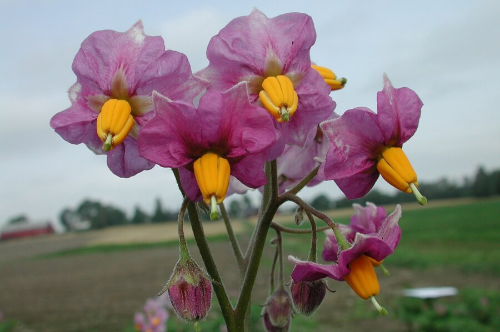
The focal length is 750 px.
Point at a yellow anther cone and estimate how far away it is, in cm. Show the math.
Location: (364, 280)
Edge pixels: (355, 259), (381, 314)
Span in pixels = √((381 − 355)² + (314 − 259)²) = 61 px
Physical span ≈ 1.3 cm
Depth = focal length × physical span / span in pixels = 750 × 1.3 / 61 = 16.0 cm
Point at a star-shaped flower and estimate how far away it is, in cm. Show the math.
Location: (121, 93)
Edge pixels: (88, 146), (157, 36)
Span in pixels = √((157 − 88)² + (146 − 36)²) = 130 px
Physical span ≈ 2.8 cm
Depth = focal length × physical span / span in pixels = 750 × 2.8 / 130 = 16.2 cm
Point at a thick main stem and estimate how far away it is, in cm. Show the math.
Location: (258, 242)
Edge pixels: (238, 321), (275, 160)
Span in pixels = √((275 − 238)² + (321 − 160)²) = 165 px
Physical span ≈ 3.9 cm
Depth = focal length × physical span / span in pixels = 750 × 3.9 / 165 = 17.7 cm
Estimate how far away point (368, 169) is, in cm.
16.5
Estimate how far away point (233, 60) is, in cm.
16.3
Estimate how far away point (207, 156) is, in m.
0.155
